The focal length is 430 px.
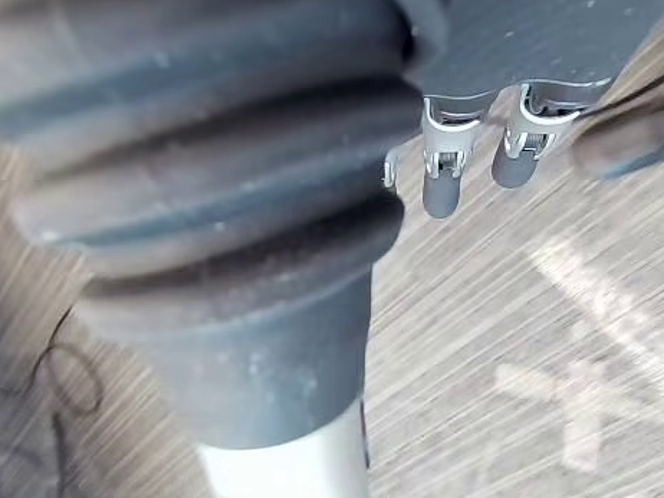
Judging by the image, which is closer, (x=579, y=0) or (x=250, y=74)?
(x=250, y=74)

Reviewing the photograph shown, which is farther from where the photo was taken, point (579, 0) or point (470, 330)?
point (470, 330)

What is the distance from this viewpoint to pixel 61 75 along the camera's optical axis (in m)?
0.039

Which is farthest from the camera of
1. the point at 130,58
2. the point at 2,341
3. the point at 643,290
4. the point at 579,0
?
the point at 2,341

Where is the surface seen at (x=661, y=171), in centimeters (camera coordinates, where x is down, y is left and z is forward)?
(-9.2, -39.9, 55.3)

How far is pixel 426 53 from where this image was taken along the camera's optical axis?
65 mm

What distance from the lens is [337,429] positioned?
59mm

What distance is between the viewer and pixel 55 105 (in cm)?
4.1

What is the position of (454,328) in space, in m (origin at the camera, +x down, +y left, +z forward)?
(0.122, -0.186, 0.666)

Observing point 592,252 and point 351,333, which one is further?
point 592,252

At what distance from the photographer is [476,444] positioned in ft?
2.254

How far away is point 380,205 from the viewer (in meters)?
0.059

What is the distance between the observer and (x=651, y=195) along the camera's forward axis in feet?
1.838

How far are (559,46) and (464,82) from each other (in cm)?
2.1

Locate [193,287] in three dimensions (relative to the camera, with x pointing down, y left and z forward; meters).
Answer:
(0.004, 0.015, 0.047)

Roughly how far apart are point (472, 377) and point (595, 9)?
2.134ft

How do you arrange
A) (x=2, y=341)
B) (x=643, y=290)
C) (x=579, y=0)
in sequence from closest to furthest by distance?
(x=579, y=0) → (x=643, y=290) → (x=2, y=341)

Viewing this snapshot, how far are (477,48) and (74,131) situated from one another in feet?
0.275

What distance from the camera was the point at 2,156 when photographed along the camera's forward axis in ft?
2.787

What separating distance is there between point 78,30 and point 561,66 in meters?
0.112

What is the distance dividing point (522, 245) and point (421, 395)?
0.281 meters

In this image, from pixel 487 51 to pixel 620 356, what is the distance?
2.126ft

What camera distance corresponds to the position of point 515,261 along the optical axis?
0.624 m
